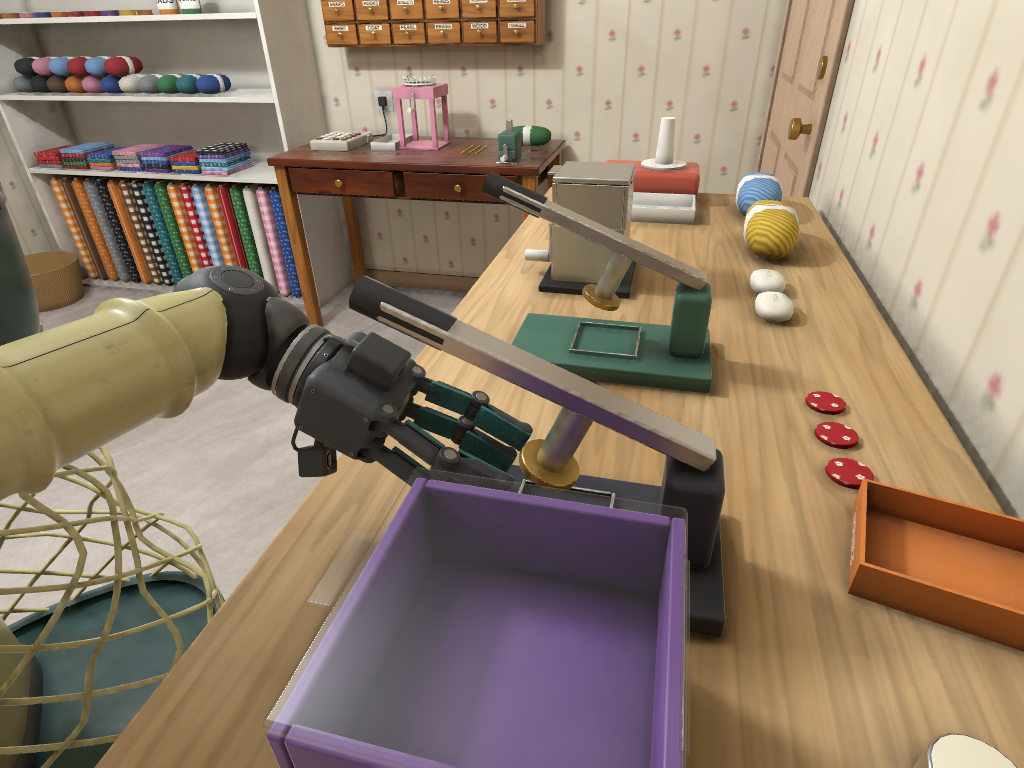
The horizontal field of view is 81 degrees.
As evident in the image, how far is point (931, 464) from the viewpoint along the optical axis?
0.566 m

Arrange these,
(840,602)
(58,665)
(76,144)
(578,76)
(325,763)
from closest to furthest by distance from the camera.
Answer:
(325,763) < (840,602) < (58,665) < (578,76) < (76,144)

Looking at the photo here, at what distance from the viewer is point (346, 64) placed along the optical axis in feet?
8.808

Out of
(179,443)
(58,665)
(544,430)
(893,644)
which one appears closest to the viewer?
(893,644)

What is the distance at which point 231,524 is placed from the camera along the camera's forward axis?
1.720 meters

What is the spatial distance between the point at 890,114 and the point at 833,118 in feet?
1.333

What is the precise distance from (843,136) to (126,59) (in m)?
2.961

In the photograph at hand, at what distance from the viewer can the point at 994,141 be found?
65.9cm

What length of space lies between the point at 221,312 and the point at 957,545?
0.586 metres

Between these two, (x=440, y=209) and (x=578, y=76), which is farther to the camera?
(x=440, y=209)

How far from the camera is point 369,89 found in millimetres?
2716

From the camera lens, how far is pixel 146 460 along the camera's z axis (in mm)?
1979

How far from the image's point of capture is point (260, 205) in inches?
110.41

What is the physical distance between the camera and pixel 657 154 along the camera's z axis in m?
1.326

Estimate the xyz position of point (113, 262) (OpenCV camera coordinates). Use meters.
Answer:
(-2.144, -0.654, 3.236)

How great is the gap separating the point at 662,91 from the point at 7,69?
9.932 ft

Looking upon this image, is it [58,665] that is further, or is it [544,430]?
[58,665]

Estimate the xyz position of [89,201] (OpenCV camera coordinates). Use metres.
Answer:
(-2.151, -0.929, 3.062)

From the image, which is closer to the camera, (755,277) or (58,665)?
(755,277)

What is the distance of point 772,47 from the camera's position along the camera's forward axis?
226.9 cm

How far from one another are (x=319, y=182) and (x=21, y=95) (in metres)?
1.636

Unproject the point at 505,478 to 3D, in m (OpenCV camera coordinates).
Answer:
(-0.005, 0.068, 0.430)

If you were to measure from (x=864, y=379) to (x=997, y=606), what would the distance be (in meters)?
0.349
